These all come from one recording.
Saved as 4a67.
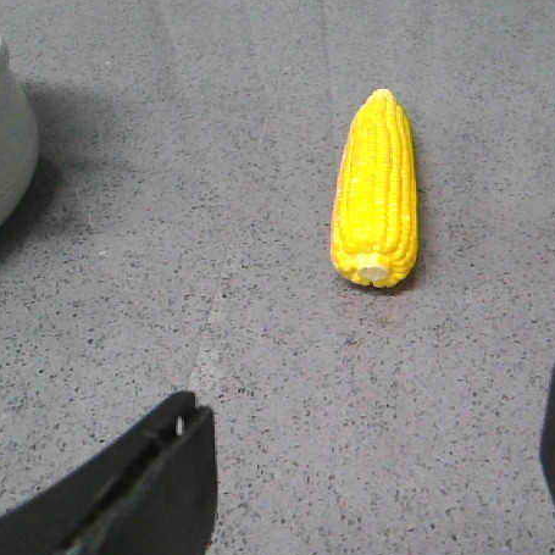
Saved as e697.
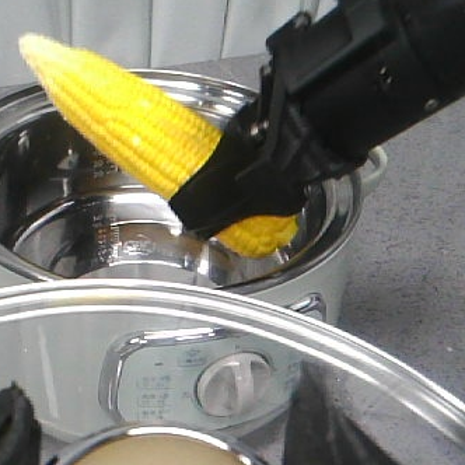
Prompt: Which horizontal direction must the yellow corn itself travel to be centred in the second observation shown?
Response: right

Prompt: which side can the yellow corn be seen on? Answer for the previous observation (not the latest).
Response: right

